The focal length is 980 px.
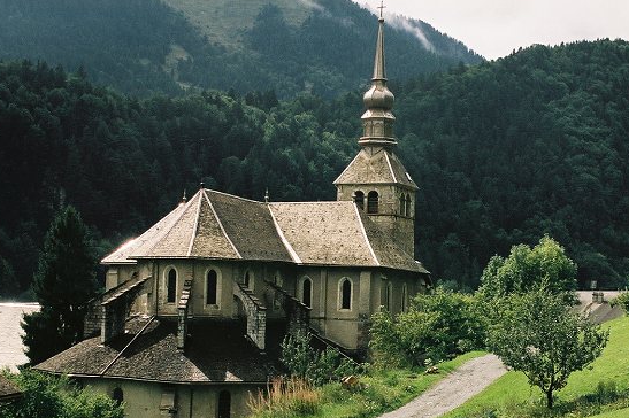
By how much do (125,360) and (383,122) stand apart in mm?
27024

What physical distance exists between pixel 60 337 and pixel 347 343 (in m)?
18.5

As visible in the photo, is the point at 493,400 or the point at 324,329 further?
the point at 324,329

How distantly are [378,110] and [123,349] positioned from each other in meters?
26.7

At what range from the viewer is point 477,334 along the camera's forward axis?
212ft

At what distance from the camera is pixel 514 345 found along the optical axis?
33.3 metres

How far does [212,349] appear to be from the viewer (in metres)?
50.9

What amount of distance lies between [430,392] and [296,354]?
7.44 m

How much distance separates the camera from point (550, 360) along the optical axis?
32.4 metres

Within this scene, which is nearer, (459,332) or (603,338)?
(603,338)

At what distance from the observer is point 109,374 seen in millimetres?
49186

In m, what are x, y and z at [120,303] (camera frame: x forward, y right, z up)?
(52.43, -10.27, -5.03)

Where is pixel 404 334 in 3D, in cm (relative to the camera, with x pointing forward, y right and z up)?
(5581, 514, -722)

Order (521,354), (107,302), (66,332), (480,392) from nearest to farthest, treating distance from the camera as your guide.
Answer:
(521,354) → (480,392) → (107,302) → (66,332)

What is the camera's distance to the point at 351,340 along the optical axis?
194 feet

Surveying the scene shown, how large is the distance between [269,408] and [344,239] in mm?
21482

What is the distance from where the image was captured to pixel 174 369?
1922 inches

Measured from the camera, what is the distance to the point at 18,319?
68965 millimetres

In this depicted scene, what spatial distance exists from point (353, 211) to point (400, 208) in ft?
20.1

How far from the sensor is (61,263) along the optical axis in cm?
6442

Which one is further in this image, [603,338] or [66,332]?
[66,332]

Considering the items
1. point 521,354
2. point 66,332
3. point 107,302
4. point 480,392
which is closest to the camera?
point 521,354

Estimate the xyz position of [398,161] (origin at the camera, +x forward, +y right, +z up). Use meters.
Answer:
(69.93, 6.01, 3.41)
